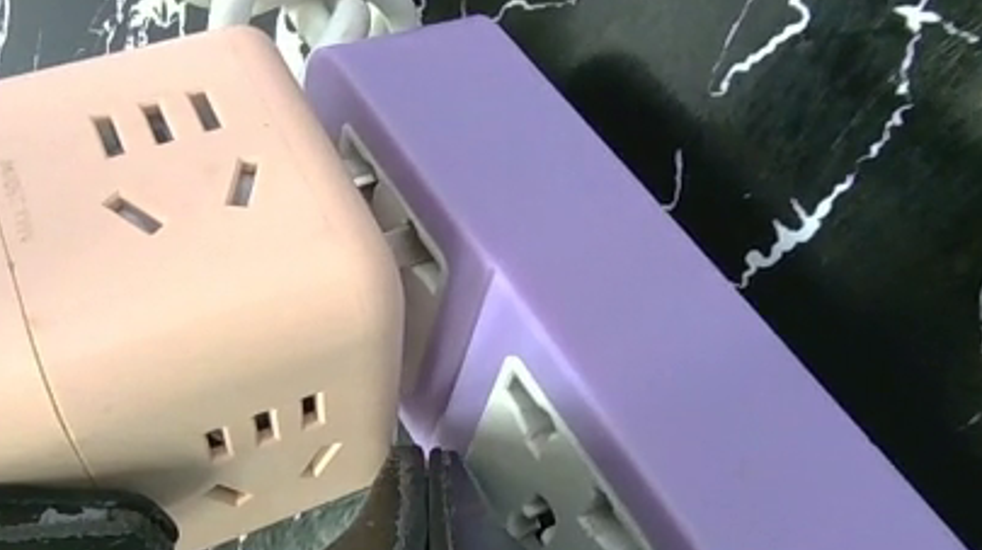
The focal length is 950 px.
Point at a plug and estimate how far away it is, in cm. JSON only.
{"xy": [141, 272], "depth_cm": 10.8}
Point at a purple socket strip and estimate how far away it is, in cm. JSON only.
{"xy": [781, 526], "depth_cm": 10.4}
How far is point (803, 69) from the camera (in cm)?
14.0
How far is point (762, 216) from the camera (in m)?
0.146
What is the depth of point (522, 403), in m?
0.124
